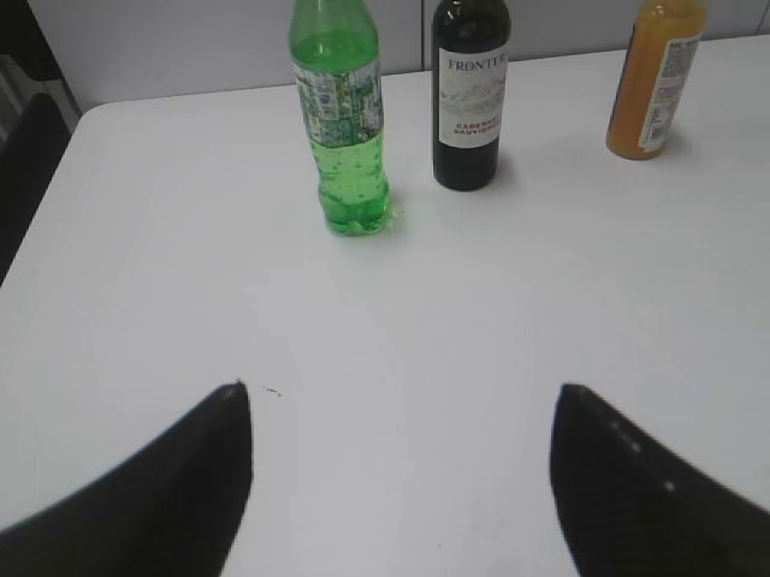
- the sprite bottle at column 343, row 134 position wrt fingertips: 1 inch to the left; 1 inch up; 13 inches forward.
